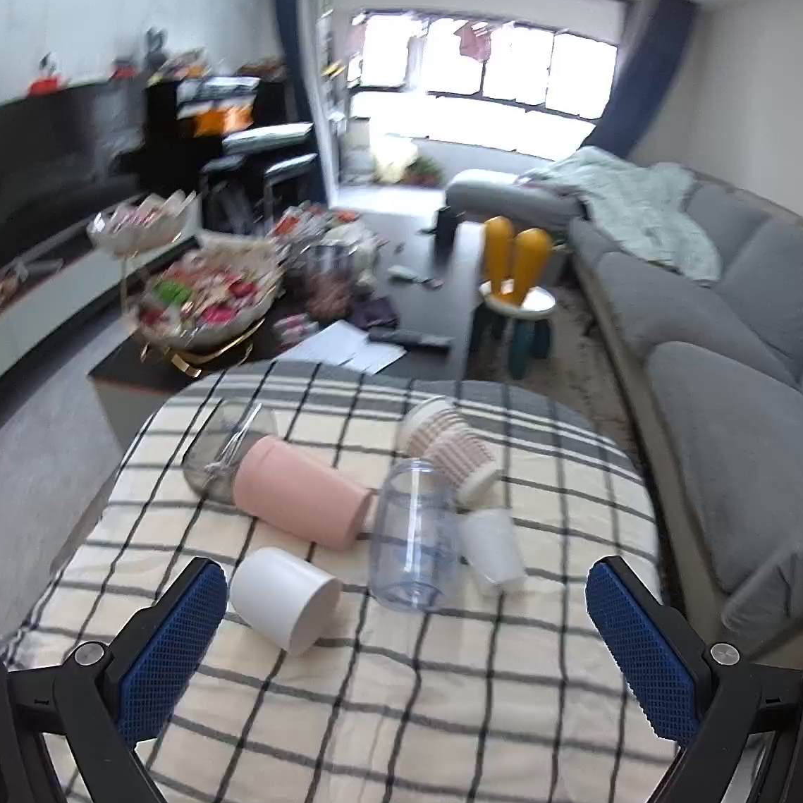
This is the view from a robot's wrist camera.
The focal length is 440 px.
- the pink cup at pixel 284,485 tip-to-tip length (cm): 11.5
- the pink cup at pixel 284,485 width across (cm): 6.8
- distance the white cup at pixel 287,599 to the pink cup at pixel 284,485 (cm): 10.7
